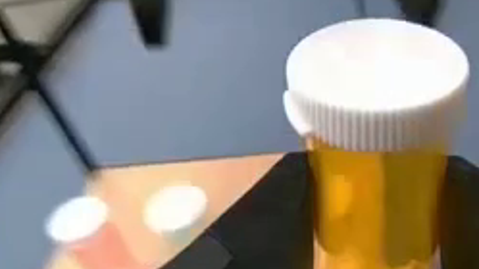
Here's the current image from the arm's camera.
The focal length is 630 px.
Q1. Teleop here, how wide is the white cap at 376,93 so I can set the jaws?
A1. 2.5 centimeters

